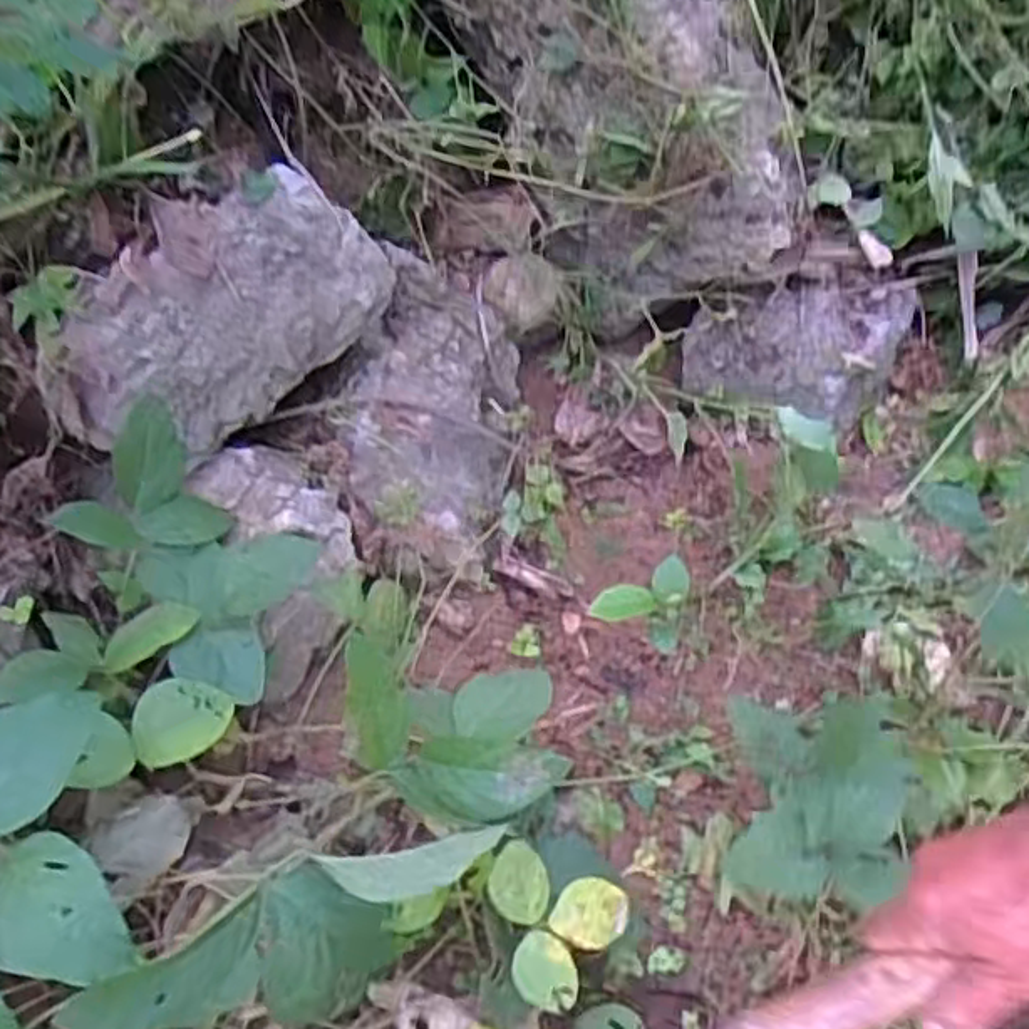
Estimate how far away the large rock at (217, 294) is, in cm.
89.6
